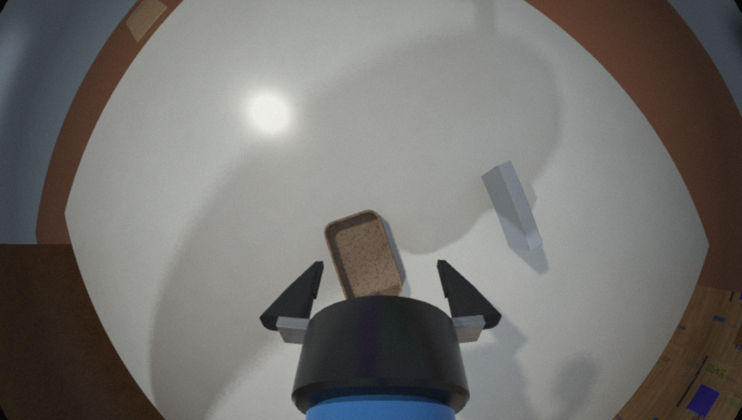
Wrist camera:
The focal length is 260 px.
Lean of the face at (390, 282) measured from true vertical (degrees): 90
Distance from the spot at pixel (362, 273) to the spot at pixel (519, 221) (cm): 11.5
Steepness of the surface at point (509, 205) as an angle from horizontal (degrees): 89
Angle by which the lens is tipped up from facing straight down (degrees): 8
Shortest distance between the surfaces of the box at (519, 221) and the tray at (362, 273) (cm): 8.2
